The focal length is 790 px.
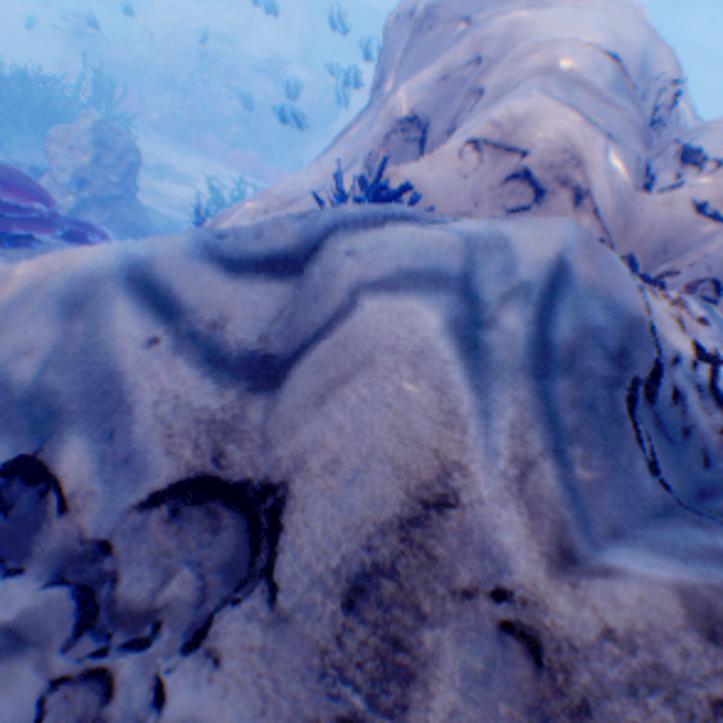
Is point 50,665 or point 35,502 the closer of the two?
point 50,665

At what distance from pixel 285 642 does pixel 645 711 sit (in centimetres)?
103

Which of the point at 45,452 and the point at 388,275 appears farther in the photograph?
the point at 45,452

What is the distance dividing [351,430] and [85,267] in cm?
147

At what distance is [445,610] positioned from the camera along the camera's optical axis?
2.25 m

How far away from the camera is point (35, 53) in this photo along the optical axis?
2859 centimetres

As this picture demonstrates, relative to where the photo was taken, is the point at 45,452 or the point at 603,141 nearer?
the point at 45,452

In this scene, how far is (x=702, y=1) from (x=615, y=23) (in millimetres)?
45686

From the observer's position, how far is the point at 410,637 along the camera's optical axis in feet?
7.46

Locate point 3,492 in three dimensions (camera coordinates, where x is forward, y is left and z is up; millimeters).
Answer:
(3011, 1351, -503)

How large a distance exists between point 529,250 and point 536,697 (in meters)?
1.39

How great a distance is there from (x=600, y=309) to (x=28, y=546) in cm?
224

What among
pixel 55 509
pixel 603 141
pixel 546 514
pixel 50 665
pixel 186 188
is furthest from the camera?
pixel 186 188

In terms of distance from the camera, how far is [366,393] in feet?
7.93

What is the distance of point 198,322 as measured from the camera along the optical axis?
2.92m

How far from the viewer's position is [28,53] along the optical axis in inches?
1117

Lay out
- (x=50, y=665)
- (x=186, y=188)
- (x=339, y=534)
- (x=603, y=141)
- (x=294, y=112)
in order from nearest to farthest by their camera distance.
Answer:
(x=339, y=534) < (x=50, y=665) < (x=603, y=141) < (x=294, y=112) < (x=186, y=188)

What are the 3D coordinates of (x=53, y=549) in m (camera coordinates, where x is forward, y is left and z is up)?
(2.90, 1.13, -0.69)

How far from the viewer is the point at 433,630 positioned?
2.26 meters

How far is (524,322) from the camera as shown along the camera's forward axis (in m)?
2.46

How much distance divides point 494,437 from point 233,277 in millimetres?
1234

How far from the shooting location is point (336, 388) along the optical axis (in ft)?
8.28

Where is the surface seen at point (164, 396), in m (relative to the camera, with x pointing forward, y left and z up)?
(2.85, 0.70, -0.13)
